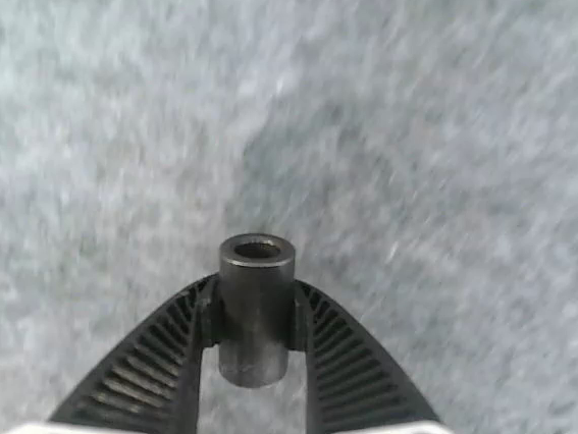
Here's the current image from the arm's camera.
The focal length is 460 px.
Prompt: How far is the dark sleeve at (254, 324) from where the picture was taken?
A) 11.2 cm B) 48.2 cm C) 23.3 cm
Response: A)

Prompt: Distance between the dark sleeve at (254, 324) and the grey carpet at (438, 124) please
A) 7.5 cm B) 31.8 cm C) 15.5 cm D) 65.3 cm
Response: A)

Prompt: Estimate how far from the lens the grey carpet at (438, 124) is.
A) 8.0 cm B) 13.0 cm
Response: B)

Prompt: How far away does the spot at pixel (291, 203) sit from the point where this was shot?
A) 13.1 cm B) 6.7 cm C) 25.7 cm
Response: A)

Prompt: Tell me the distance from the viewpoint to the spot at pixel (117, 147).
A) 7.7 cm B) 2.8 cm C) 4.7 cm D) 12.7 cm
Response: D)

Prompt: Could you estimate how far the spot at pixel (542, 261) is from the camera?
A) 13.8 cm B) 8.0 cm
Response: A)

